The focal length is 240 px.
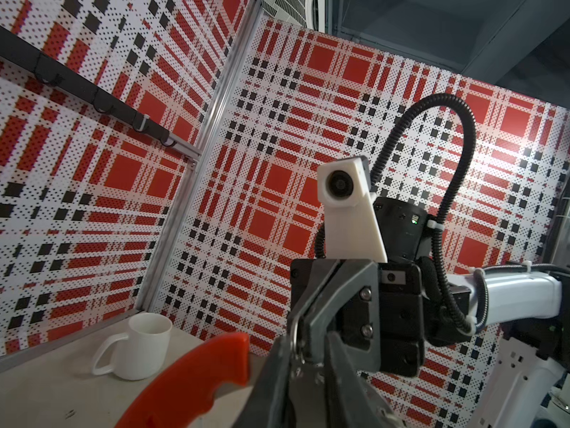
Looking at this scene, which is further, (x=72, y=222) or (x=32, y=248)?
(x=72, y=222)

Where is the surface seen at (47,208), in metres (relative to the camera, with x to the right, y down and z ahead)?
(-0.420, -0.009, 0.471)

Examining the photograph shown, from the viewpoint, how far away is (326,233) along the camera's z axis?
204 mm

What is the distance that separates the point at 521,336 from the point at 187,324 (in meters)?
0.79

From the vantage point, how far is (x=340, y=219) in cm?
19.3

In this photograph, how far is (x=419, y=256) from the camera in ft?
0.79

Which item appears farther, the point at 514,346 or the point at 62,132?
the point at 62,132

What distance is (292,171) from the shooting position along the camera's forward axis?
73.2cm

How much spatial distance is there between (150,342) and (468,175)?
2.817 feet

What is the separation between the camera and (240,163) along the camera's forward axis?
0.77 meters

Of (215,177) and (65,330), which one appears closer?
(65,330)

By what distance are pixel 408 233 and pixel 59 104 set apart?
0.55m

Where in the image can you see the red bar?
(197,378)

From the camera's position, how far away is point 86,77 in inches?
17.14

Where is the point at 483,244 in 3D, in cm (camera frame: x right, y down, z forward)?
(55.1, 7.9, 61.8)

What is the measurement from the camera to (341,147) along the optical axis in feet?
2.32

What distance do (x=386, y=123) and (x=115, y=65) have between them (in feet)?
2.12

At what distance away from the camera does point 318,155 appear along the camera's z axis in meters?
0.72
